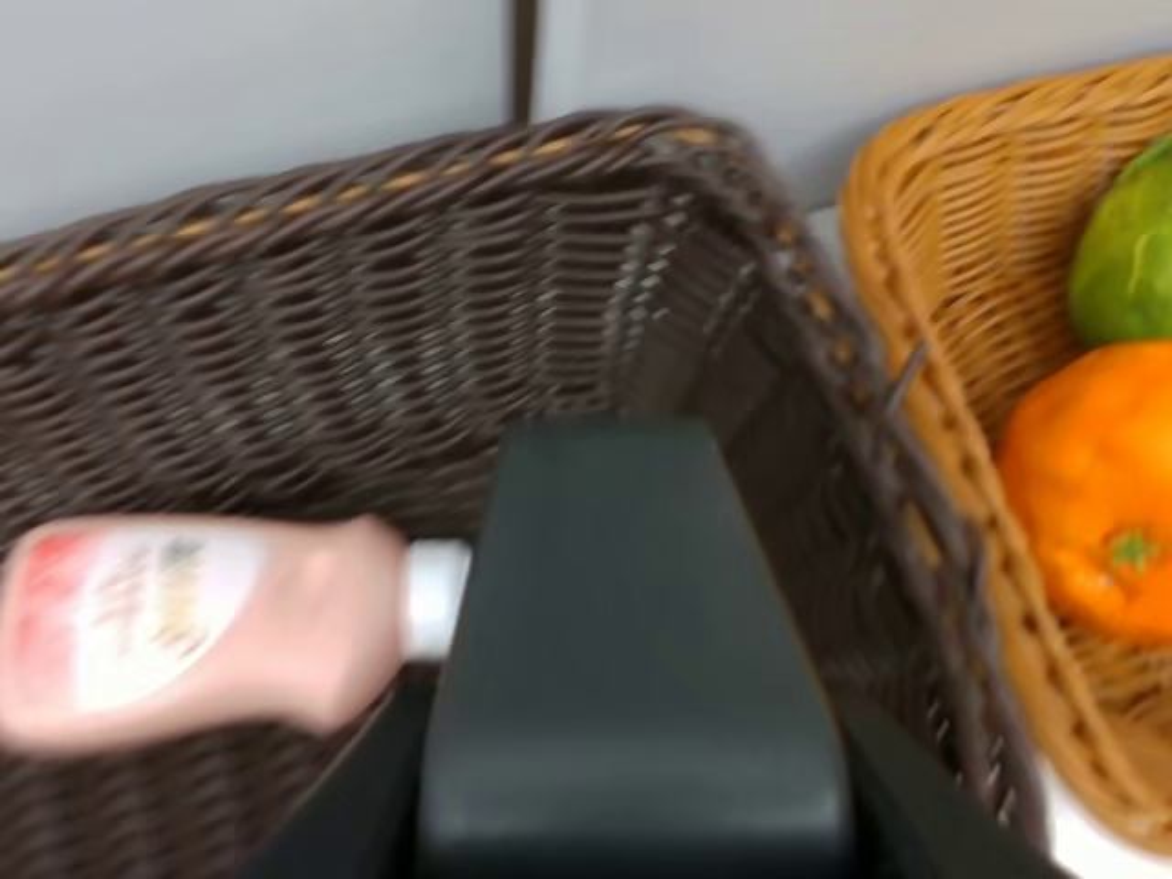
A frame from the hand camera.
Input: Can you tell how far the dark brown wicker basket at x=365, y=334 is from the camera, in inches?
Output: About 10.7 in.
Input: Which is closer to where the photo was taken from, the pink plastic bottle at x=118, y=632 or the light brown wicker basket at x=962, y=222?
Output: The pink plastic bottle is nearer.
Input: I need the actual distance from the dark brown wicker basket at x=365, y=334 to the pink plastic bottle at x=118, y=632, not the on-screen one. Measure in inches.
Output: roughly 3.5 in
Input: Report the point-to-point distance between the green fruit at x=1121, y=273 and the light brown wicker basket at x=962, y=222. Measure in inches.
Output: 1.7 in
